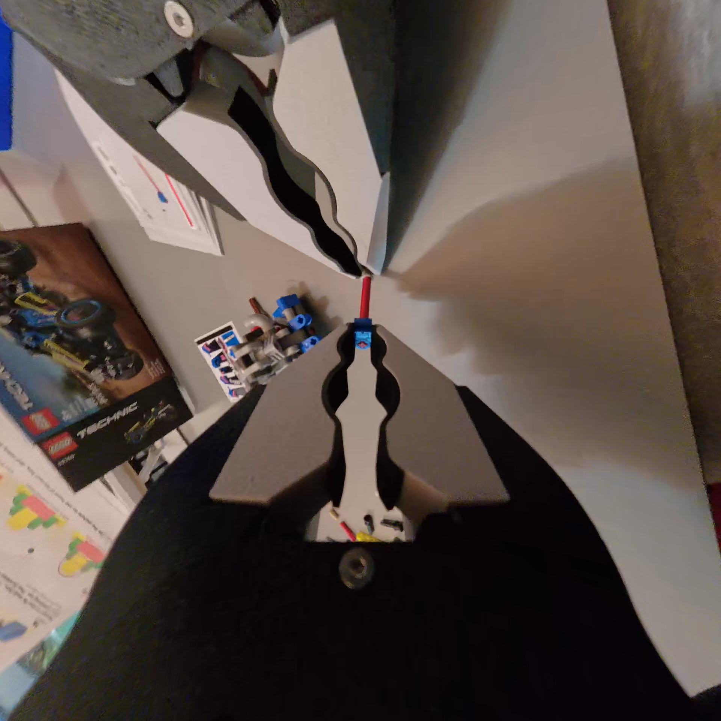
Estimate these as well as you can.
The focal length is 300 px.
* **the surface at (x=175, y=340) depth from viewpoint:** 35.1 cm.
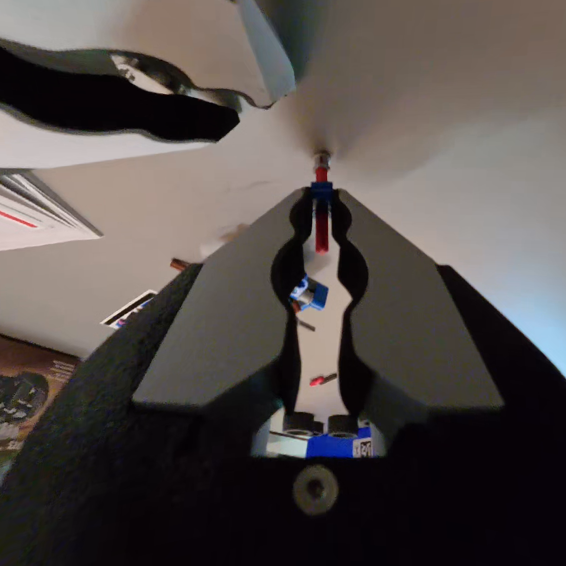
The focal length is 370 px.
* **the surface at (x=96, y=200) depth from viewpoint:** 19.0 cm.
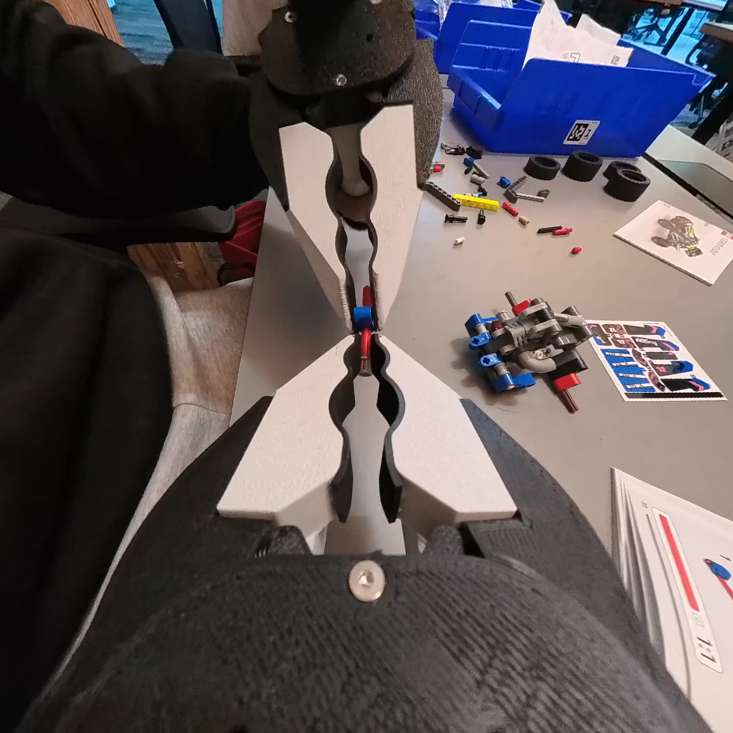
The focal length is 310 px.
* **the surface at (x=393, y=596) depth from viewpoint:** 4.8 cm.
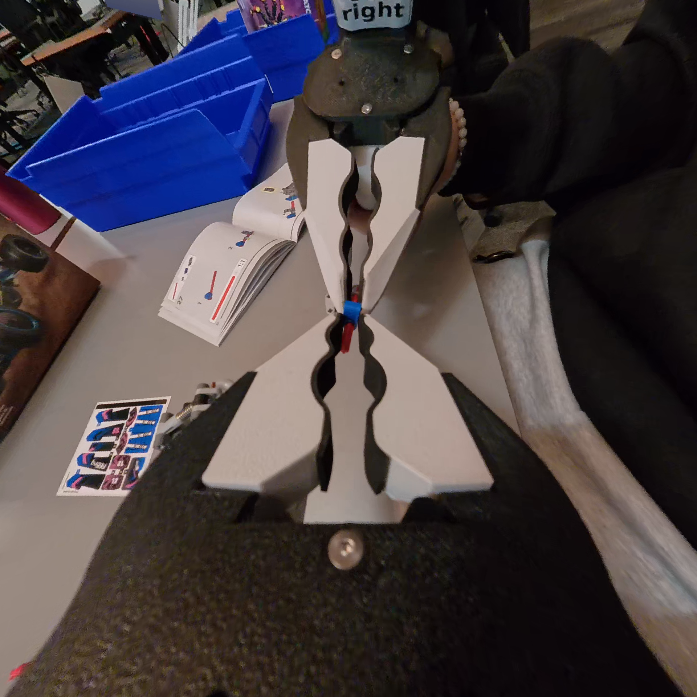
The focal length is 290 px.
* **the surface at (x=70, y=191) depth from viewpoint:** 38.0 cm.
